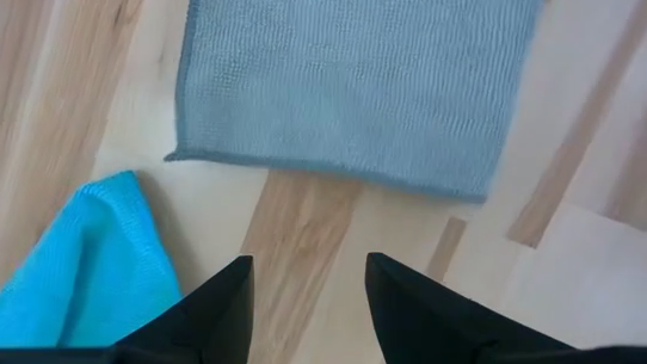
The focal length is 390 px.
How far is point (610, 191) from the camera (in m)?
0.177
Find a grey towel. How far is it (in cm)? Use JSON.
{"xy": [349, 80], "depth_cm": 18.2}
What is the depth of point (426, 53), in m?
0.177
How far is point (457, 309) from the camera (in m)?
0.070
